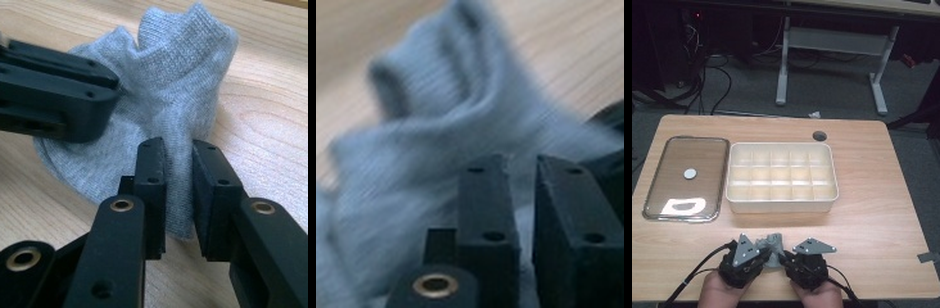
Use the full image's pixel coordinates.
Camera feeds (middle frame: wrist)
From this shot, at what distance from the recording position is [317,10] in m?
0.18

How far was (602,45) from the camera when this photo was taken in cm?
18.5

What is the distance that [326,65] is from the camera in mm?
169

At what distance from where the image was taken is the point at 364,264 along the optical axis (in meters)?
0.09

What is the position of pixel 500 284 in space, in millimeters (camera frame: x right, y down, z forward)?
(4, 17, 69)

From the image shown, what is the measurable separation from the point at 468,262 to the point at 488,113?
1.46 inches

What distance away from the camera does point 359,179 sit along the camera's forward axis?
3.78 inches

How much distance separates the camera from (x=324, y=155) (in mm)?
147

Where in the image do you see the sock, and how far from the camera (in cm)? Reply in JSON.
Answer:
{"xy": [431, 140], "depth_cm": 9.9}

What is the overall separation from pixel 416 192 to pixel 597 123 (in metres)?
0.05

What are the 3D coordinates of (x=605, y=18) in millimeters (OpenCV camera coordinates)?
(48, -48, 195)

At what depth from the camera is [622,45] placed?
0.610 ft

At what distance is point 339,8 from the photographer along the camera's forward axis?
0.611 feet
